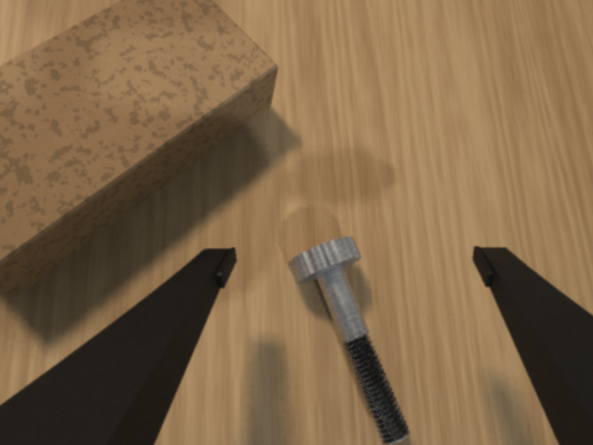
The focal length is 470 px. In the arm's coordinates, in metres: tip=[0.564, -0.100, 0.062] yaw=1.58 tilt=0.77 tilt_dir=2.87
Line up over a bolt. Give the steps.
Bolt: at (352, 330)
Where the gripper would land if lowered vertically: (333, 272)
Error right in the picture ≈ 0.007 m
Error up in the picture ≈ -0.018 m
Picture right, in the arm's axes = (cos(yaw), sin(yaw)) = (cos(1.58), sin(1.58)) = (-0.009, 1.000)
Picture up, in the arm's axes = (-sin(yaw), cos(yaw)) = (-1.000, -0.009)
Move = error right × picture right + error up × picture up = 0.007 × (-0.009, 1.000) + (-0.018) × (-1.000, -0.009) = (0.018, 0.007) m
Goal = tip + move = (0.564, -0.100) + (0.018, 0.007) = (0.582, -0.093) m
Distance to move = √(0.018² + 0.007²) = 0.019 m
Already lined up (within 0.02 m)? 0.019 < 0.02, so yes
